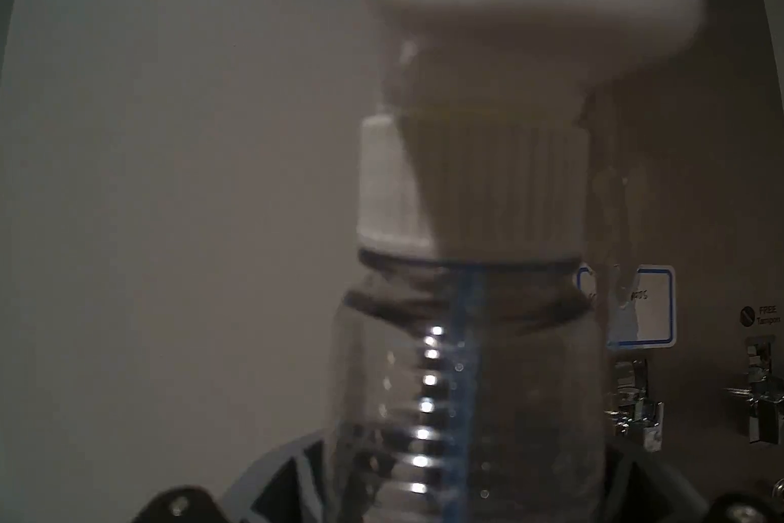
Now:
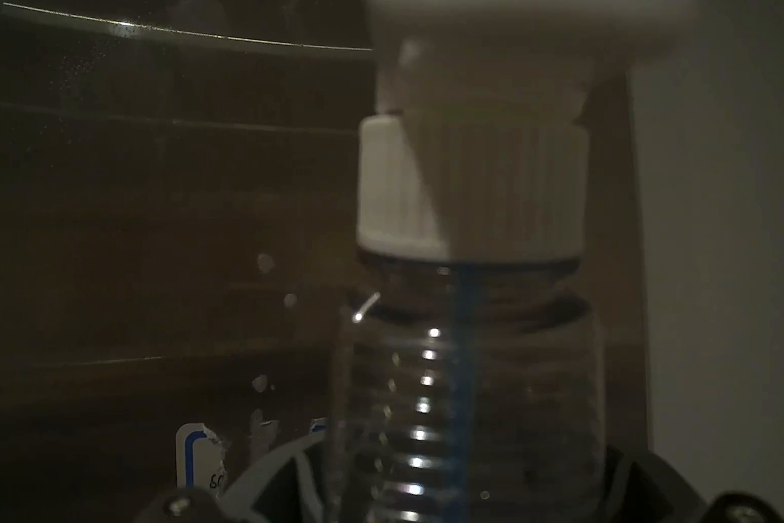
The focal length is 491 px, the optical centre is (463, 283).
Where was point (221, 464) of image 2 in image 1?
[594, 288]
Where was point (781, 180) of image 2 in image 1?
out of view
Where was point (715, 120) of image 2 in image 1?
out of view
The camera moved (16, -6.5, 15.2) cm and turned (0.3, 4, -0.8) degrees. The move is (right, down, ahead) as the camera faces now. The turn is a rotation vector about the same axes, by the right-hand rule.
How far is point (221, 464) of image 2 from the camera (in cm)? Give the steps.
Same point in image 1: (594, 288)
Lens distortion: too large to triangulate
Depth ~ 18.5 cm
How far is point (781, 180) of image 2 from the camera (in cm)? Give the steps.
Same point in image 1: out of view, so can't triangulate
Depth ~ 39.8 cm
